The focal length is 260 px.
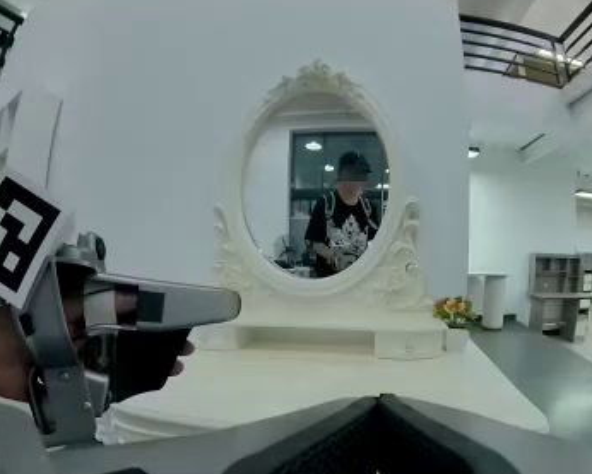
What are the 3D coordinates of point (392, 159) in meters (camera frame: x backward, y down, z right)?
(-0.667, -0.218, 0.254)

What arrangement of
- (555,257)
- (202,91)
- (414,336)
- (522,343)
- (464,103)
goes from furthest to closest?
(555,257), (522,343), (202,91), (464,103), (414,336)

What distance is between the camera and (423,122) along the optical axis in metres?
0.67

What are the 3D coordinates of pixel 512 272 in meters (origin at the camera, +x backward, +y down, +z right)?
(-2.499, 0.412, 2.709)

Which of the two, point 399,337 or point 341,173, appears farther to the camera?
point 341,173

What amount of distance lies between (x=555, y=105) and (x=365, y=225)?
277.4 centimetres

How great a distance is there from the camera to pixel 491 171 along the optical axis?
273.6cm

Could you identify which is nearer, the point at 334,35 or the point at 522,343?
the point at 334,35

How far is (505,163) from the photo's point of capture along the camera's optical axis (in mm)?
2684

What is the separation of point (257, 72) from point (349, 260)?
65.9 cm

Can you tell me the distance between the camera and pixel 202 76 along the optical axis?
2.799ft

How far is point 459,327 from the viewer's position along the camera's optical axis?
1.736ft

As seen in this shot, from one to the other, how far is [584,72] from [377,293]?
287.2cm

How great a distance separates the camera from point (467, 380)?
0.39 metres

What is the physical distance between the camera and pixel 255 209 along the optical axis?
829 mm

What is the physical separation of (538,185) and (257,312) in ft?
12.71

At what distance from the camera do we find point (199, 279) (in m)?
0.83

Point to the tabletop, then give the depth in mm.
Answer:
[327,379], 494 mm
